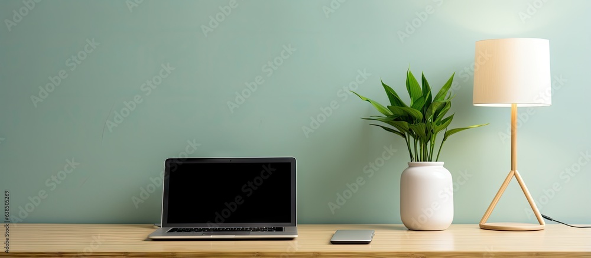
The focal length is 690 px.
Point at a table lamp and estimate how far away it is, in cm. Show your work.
Location: (512, 90)
Edges: (512, 38), (512, 229)
Size in pixels = 229 − 38 = 191 px
Real size ≈ 47.0 cm
Depth = focal length × real size / size in pixels = 690 × 47.0 / 191 = 169.8 cm
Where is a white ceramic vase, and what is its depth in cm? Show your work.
Location: (426, 196)
Edges: (424, 162), (428, 229)
Size in pixels = √((428 − 424)² + (229 − 162)²) = 67 px
Real size ≈ 16.7 cm
Depth = focal length × real size / size in pixels = 690 × 16.7 / 67 = 172.0 cm
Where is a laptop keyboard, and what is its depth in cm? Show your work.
Location: (227, 229)
Edges: (168, 231), (282, 229)
Size in pixels = √((282 − 168)² + (231 − 229)²) = 114 px
Real size ≈ 27.7 cm
Depth = focal length × real size / size in pixels = 690 × 27.7 / 114 = 167.7 cm
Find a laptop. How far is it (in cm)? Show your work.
Location: (228, 198)
Edges: (162, 202), (294, 196)
Size in pixels = √((294 − 162)² + (202 − 196)²) = 132 px
Real size ≈ 33.0 cm
Depth = focal length × real size / size in pixels = 690 × 33.0 / 132 = 172.5 cm
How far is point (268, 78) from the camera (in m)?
1.86
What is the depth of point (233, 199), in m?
1.71
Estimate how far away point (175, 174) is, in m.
1.74
